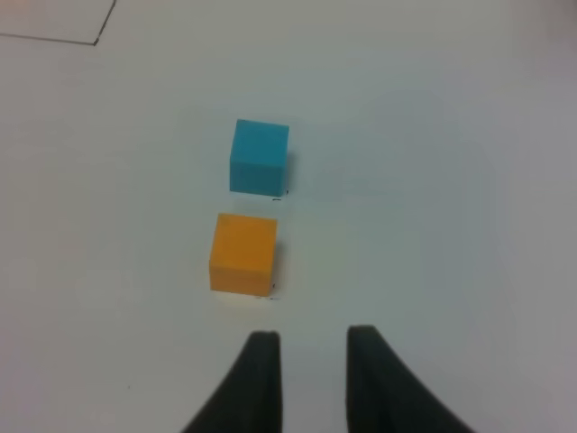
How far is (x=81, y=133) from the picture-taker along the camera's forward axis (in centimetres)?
44.8

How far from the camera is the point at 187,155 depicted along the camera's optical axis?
1.447 feet

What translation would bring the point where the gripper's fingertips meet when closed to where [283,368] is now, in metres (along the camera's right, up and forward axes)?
(-0.007, -0.063, 0.226)

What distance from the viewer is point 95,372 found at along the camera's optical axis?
3.99 inches

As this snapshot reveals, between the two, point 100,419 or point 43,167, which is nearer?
point 100,419

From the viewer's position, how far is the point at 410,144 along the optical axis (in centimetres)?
46.2

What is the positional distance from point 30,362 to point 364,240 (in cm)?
23.8

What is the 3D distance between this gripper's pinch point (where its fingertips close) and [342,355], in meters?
0.244

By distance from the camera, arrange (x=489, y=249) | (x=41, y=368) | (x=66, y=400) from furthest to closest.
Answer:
(x=489, y=249) > (x=41, y=368) > (x=66, y=400)

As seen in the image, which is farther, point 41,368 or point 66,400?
point 41,368

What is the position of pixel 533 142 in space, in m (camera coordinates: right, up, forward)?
(0.212, 0.066, 0.471)

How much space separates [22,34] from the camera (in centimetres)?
51.1

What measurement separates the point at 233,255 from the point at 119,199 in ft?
0.389

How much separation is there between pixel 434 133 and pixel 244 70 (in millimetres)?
180

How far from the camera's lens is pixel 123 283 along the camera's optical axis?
0.374 meters

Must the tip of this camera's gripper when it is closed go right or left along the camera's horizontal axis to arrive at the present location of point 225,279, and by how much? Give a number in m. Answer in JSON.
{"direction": "left", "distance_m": 0.045}

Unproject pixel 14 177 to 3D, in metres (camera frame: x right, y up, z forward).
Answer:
(-0.208, 0.033, 0.419)

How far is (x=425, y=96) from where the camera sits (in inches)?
19.55

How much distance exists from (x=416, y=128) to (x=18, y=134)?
0.331m

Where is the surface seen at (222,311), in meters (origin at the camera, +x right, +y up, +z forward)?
(-0.043, -0.062, 0.367)

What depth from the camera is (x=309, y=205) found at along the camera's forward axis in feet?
1.383

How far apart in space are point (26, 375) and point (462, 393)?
270 mm

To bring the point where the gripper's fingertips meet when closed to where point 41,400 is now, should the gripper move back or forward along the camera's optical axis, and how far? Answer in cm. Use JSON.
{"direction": "back", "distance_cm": 3.0}

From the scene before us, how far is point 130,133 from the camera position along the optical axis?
1.480ft

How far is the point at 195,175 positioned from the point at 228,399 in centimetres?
35.4

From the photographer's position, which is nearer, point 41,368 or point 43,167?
point 41,368

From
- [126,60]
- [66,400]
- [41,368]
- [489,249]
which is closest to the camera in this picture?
[66,400]
